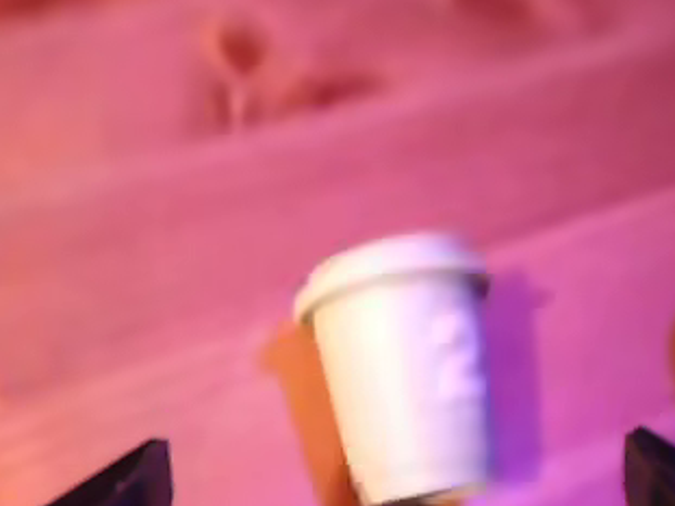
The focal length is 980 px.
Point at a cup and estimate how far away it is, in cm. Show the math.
Location: (393, 305)
Opposite edges: (373, 242), (458, 495)
Apparent size = sqrt((458 - 373)**2 + (495 - 242)**2) = 267 px
Physical size ~ 4.3 cm
Depth = focal length * physical size / apparent size = 980 * 4.3 / 267 = 15.8 cm
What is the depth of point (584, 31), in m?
0.25
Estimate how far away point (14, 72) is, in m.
0.22
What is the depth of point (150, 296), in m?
0.20
